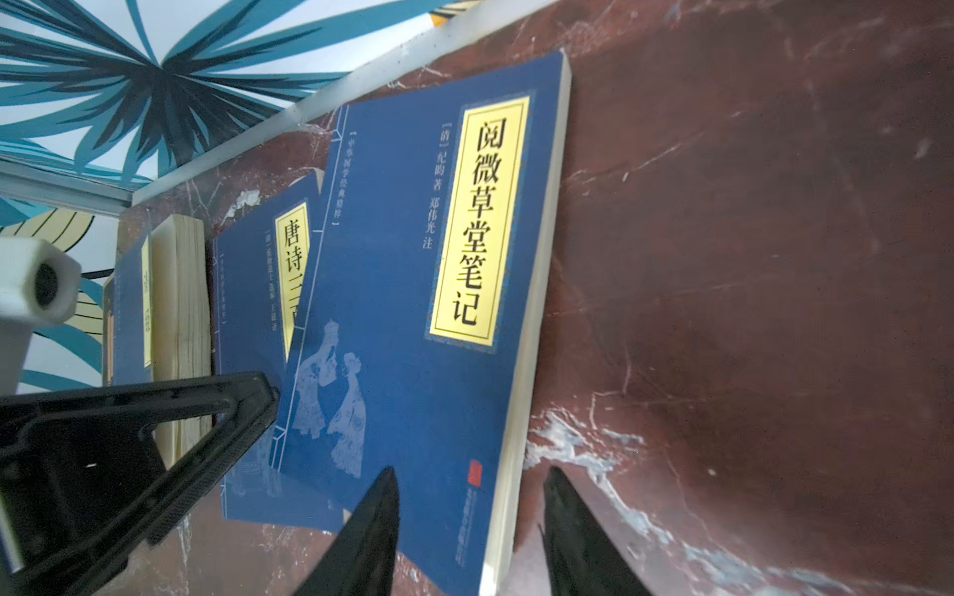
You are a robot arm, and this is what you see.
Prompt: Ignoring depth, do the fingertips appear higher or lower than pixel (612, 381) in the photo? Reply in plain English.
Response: In the photo, the fingertips appear lower than pixel (612, 381).

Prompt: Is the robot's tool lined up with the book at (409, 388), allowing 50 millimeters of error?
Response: Yes.

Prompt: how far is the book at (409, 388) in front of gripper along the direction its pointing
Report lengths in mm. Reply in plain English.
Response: 48 millimeters ahead.

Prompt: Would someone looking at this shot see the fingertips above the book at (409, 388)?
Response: No.

